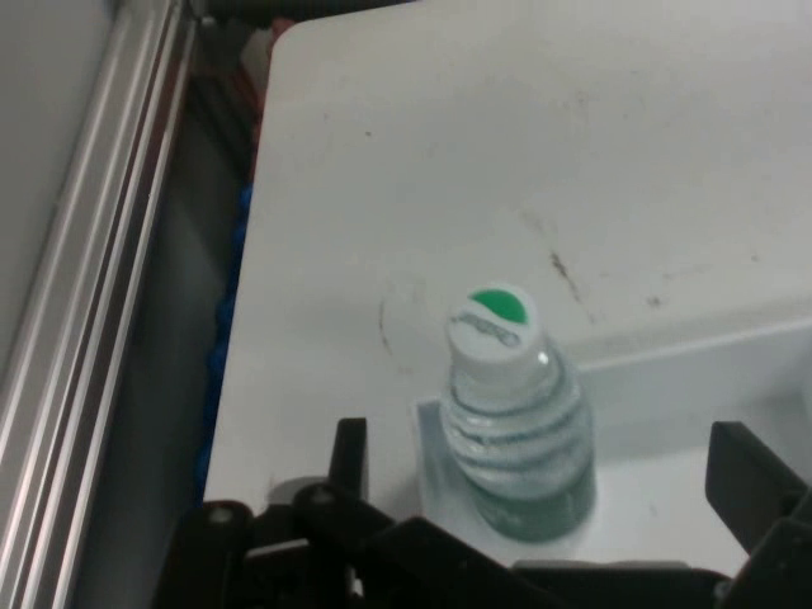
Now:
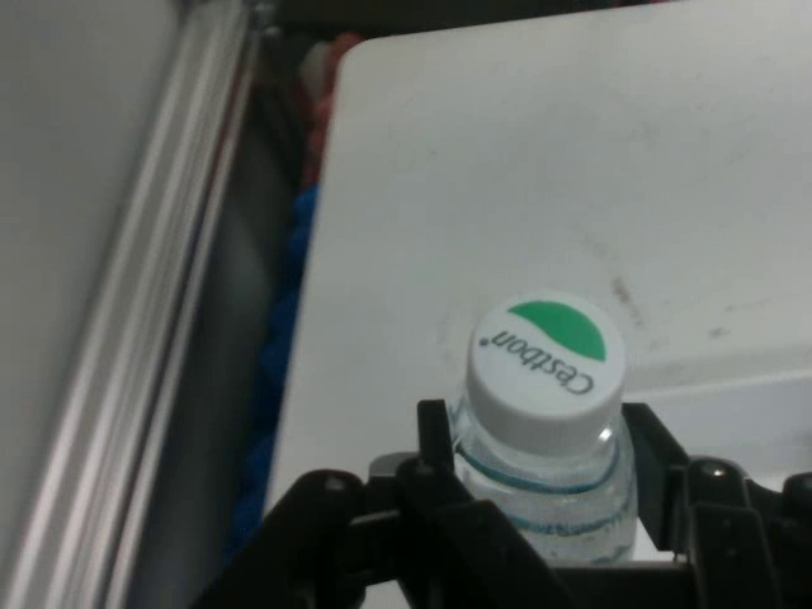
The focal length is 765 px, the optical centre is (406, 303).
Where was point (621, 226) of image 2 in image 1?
[557, 200]
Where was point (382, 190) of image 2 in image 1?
[320, 176]
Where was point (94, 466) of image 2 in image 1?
[33, 470]
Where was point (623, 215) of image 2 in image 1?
[560, 189]
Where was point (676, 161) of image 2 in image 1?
[611, 133]
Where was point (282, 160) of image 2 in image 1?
[227, 153]
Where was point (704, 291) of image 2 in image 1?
[640, 260]
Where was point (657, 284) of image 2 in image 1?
[594, 257]
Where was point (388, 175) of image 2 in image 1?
[326, 160]
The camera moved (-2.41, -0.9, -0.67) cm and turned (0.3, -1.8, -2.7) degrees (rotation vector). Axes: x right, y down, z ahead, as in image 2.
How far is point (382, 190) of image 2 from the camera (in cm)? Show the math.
Match in image 1: (320, 176)
Lens distortion: small
Without the rotation = (320, 176) rotated by (-0.3, 1.8, 2.7) degrees = (350, 177)
Disparity in x = 350 - 382 = -32 px
Pixels from centre = 350 - 406 = -56 px
Depth = (focal length * move right - pixels from centre * move ahead) / disparity = (765 * (-2.41) - (-56) * (-0.67)) / (-32) = (-1843.65 - 37.52) / (-32) = -1881.17 / (-32) = 58.8 cm
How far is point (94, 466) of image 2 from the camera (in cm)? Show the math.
Match in image 1: (33, 470)
Lens distortion: small
Without the rotation = (33, 470) rotated by (-0.3, 1.8, 2.7) degrees = (55, 455)
Disparity in x = 55 - 94 = -39 px
Pixels from centre = 55 - 406 = -351 px
Depth = (focal length * move right - pixels from centre * move ahead) / disparity = (765 * (-2.41) - (-351) * (-0.67)) / (-39) = (-1843.65 - 235.17) / (-39) = -2078.82 / (-39) = 53.3 cm
